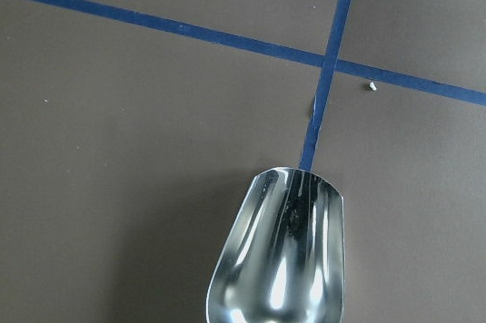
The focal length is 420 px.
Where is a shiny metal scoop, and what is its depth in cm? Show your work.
Position in the image: (275, 290)
Edges: (214, 271), (343, 271)
Size in pixels = 343 - 214 = 129 px
Physical size: about 9.7 cm
Distance from the camera = focal length * physical size / size in pixels = 420 * 9.7 / 129 = 31.6 cm
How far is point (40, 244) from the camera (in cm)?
33.6
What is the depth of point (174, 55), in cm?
34.1
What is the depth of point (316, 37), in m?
0.34
